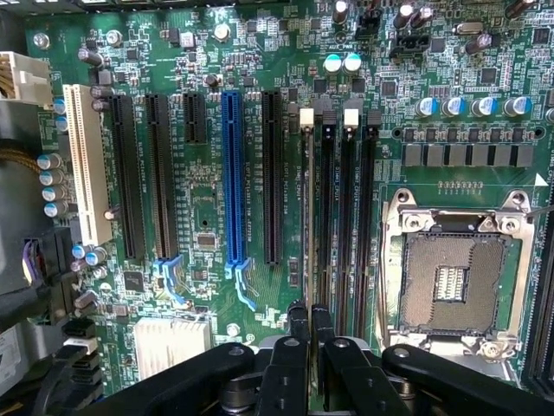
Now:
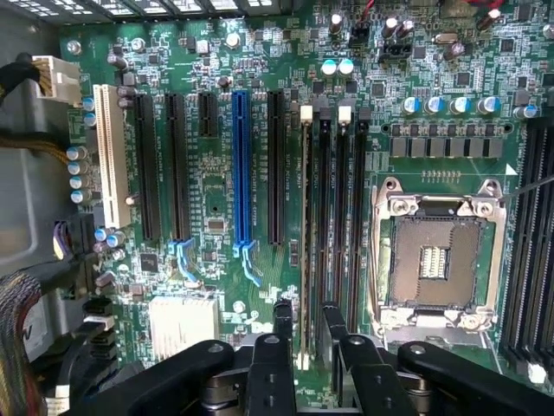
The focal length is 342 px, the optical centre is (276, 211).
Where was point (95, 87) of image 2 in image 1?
[65, 87]
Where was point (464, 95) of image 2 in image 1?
[489, 95]
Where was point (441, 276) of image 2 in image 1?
[459, 298]
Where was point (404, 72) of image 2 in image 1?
[420, 68]
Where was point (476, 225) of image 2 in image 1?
[500, 243]
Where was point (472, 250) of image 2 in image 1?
[494, 270]
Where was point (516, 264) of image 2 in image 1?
[545, 286]
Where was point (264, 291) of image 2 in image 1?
[260, 313]
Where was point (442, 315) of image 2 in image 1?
[459, 341]
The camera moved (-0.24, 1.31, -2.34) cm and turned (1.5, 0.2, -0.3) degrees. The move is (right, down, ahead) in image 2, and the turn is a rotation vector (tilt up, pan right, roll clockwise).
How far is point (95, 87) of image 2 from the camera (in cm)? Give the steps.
Match in image 1: (65, 87)
Lens distortion: small
With the camera's turn undone = (65, 87) rotated by (-1.5, -0.2, 0.3) degrees = (66, 96)
Shift in x = 66 - 95 = -29 px
Pixels from centre = 66 - 276 = -210 px
Depth = (focal length · move right - pixels from centre · move ahead) / shift = (342 · (-0.24) - (-210) · (-2.34)) / (-29) = (-82.08 - 491.4) / (-29) = -573.48 / (-29) = 19.8 cm
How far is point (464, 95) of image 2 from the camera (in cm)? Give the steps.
Match in image 1: (489, 95)
Lens distortion: small
With the camera's turn undone = (489, 95) rotated by (-1.5, -0.2, 0.3) degrees = (486, 106)
Shift in x = 486 - 464 = 22 px
Pixels from centre = 486 - 276 = 210 px
Depth = (focal length · move right - pixels from centre · move ahead) / shift = (342 · (-0.24) - 210 · (-2.34)) / 22 = (-82.08 - (-491.4)) / 22 = 409.32 / 22 = 18.6 cm
